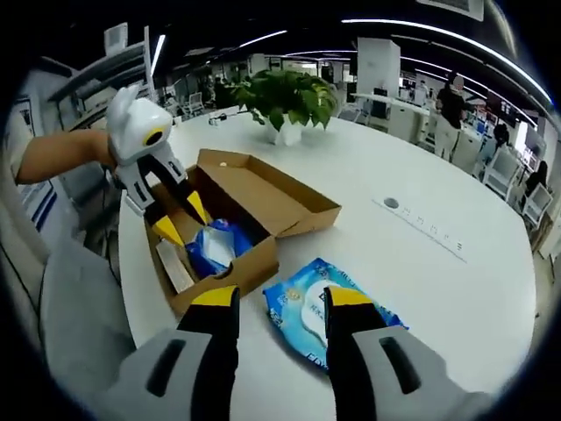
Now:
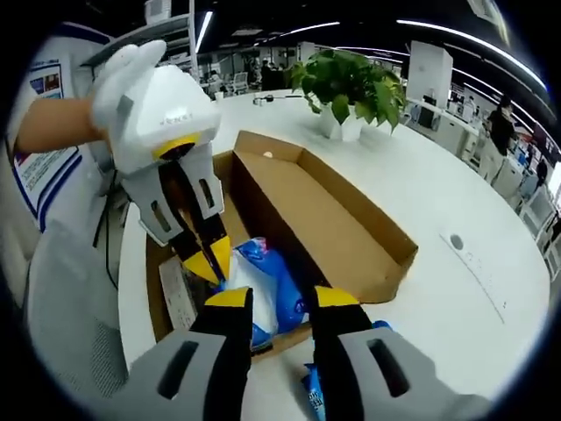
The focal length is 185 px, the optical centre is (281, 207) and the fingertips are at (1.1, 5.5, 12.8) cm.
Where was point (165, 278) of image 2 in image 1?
[162, 255]
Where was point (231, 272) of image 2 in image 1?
[205, 242]
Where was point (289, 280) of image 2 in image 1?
[245, 239]
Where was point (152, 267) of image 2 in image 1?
[152, 248]
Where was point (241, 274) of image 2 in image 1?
[212, 242]
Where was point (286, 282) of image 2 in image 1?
[242, 240]
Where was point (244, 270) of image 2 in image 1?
[214, 239]
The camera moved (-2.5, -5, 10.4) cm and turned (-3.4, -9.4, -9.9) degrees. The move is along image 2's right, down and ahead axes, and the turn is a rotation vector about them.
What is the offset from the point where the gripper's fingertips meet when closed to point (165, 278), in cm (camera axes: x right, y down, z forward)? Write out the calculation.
Same point in image 1: (162, 255)
Lens distortion: too large to triangulate
Estimated depth ≈ 15.9 cm
Right of the camera ≈ -12.4 cm
Down from the camera ≈ 7.6 cm
Offset = (right, down, depth) − fingertips = (-12.4, 7.6, 15.9) − (1.1, 5.5, 12.8) = (-13.5, 2.1, 3.1) cm
Would the fingertips close on that exact spot? no
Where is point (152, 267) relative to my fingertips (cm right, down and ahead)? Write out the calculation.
Same point in image 1: (152, 248)
Lens distortion: too large to triangulate
Estimated depth ≈ 15.5 cm
Right of the camera ≈ -13.8 cm
Down from the camera ≈ 6.4 cm
Offset = (right, down, depth) − fingertips = (-13.8, 6.4, 15.5) − (1.1, 5.5, 12.8) = (-14.9, 0.9, 2.7) cm
Would the fingertips close on that exact spot? no
